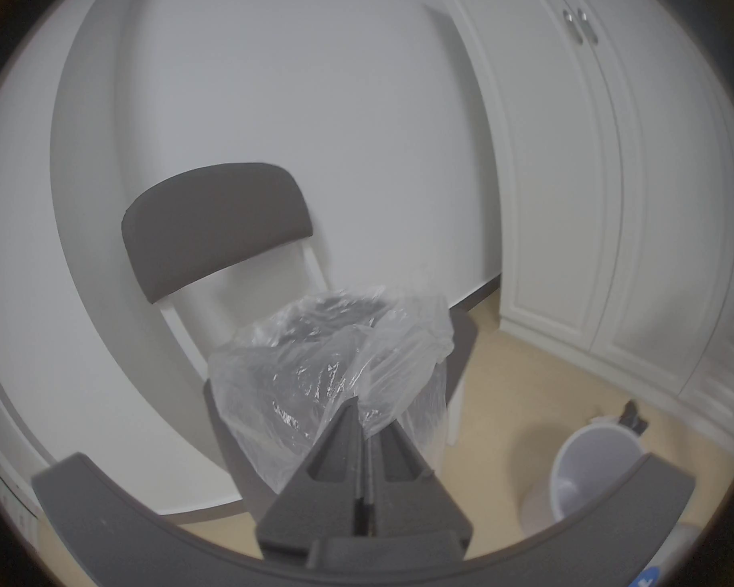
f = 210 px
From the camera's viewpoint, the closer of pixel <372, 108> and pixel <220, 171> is pixel <220, 171>.
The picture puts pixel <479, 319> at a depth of 953 mm.
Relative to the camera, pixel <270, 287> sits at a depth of 549 mm.
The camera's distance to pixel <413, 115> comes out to 596 mm.
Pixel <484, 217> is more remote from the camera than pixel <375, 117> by 377 mm.
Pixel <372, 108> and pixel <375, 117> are 32 mm apart.
